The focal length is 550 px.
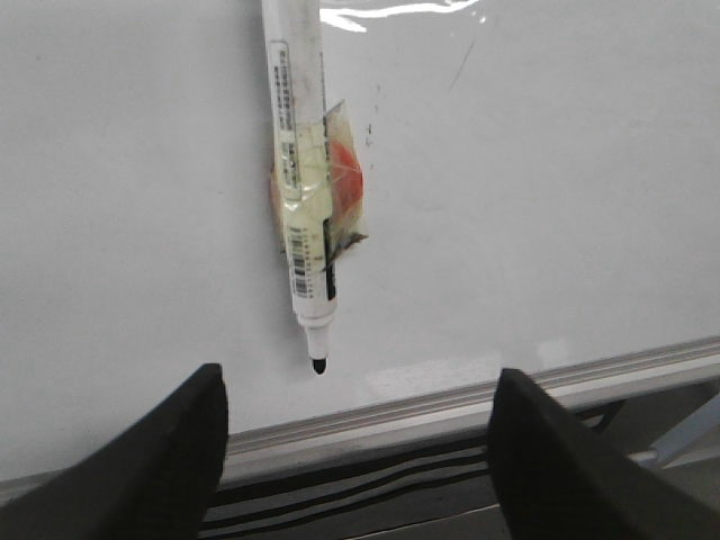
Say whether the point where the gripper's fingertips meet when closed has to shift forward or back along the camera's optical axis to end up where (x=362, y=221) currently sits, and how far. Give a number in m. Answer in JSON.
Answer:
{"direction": "forward", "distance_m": 0.072}

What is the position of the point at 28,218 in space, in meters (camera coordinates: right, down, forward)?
(-0.103, -0.009, 0.173)

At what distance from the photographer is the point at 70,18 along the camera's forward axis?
0.516 feet

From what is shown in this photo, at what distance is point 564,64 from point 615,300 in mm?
96

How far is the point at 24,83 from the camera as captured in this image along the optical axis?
16.1cm

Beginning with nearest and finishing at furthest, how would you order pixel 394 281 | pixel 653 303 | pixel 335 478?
pixel 394 281 < pixel 653 303 < pixel 335 478

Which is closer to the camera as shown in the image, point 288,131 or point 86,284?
point 288,131

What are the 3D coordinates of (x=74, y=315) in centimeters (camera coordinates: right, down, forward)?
(-9.5, 2.3, 18.6)

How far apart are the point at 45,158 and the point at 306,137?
3.16 inches

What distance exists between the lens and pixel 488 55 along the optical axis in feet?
0.59

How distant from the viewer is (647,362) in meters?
0.24

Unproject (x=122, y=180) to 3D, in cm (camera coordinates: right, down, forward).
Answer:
(-7.4, -2.1, 17.4)

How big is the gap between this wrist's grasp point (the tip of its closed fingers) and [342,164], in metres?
0.08

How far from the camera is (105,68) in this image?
0.16m

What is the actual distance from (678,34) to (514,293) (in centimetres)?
10.4

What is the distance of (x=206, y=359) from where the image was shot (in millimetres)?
200

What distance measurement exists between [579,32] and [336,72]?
8.1cm

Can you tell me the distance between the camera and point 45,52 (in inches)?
6.26

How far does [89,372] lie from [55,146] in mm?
78

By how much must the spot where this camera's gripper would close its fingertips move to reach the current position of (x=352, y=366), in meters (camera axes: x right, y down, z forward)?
(-0.003, 0.012, 0.096)

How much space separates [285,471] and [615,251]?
0.16 metres

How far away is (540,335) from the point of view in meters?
0.22

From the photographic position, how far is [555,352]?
0.23m

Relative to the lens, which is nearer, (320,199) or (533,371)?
(320,199)

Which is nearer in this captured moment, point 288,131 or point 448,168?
point 288,131

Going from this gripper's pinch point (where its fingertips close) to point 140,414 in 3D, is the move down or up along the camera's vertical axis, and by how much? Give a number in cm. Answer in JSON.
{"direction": "down", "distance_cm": 2.8}

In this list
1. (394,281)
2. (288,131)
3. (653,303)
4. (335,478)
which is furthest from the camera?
(335,478)
